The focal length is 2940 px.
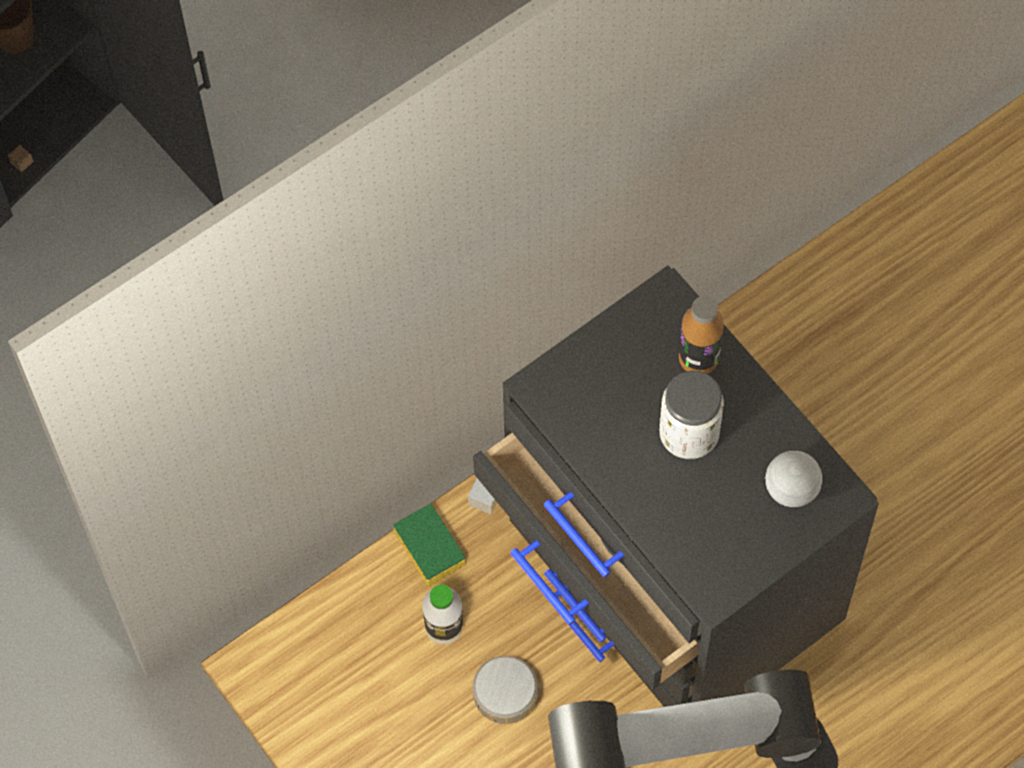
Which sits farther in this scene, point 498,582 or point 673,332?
point 498,582

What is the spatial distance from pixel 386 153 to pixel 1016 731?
111.3 centimetres

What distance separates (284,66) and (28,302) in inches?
23.98

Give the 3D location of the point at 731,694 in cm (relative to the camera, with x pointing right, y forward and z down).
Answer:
(28.4, 379.8, 40.1)

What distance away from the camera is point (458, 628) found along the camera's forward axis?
386.3 cm

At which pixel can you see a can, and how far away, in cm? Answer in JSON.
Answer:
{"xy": [505, 689], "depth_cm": 383.0}

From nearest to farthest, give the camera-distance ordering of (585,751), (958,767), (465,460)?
(585,751) < (958,767) < (465,460)

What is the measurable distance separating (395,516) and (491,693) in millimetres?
949

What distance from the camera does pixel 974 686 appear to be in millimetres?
3862

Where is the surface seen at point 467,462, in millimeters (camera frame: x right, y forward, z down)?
(-72, 4780, 128)

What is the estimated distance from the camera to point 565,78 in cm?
386.1

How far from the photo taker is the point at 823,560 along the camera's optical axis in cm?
355.0

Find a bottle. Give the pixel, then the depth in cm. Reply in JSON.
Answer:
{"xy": [701, 336], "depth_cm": 348.2}

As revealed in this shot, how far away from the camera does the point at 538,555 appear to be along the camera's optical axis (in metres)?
3.923

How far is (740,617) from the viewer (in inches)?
137.68

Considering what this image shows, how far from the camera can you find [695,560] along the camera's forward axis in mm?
3484

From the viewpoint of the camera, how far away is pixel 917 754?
12.552 feet

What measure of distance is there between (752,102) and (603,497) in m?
1.031

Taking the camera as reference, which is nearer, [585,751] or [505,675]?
[585,751]
